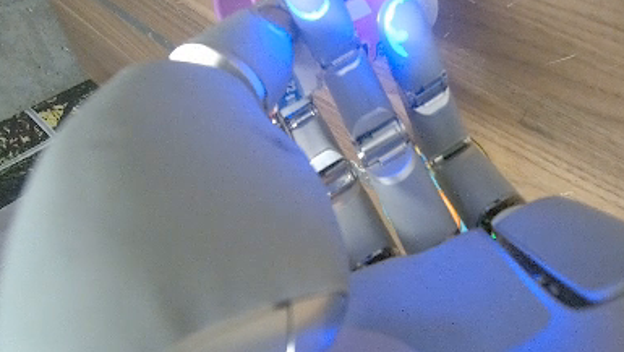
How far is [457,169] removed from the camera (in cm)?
11.8

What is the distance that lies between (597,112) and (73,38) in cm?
91.2

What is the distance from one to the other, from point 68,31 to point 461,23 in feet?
2.742

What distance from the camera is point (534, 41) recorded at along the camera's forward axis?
191 mm

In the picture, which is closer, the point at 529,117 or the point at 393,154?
the point at 393,154

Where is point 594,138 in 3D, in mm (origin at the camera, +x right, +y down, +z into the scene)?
(168, -20, 192)

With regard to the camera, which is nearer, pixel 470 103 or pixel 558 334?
pixel 558 334

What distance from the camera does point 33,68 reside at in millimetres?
822

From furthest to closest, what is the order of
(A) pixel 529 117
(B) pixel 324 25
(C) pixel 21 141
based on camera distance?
1. (C) pixel 21 141
2. (A) pixel 529 117
3. (B) pixel 324 25

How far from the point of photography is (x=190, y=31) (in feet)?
1.539

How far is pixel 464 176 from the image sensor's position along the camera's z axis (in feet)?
0.377

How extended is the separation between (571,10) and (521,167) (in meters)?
0.101

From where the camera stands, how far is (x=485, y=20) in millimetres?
205

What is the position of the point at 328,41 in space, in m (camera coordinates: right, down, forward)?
(0.006, -0.041, 0.119)

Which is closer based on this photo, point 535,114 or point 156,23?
point 535,114

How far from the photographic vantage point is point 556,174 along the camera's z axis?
0.220 metres

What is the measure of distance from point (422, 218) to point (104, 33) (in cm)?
71.3

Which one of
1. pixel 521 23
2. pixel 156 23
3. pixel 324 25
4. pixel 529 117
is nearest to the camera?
pixel 324 25

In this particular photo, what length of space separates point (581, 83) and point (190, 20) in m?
0.417

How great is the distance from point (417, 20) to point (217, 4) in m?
0.238

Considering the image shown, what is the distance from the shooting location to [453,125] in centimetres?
12.2

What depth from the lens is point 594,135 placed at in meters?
0.191

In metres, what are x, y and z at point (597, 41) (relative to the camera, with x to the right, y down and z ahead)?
(0.151, -0.065, 0.168)
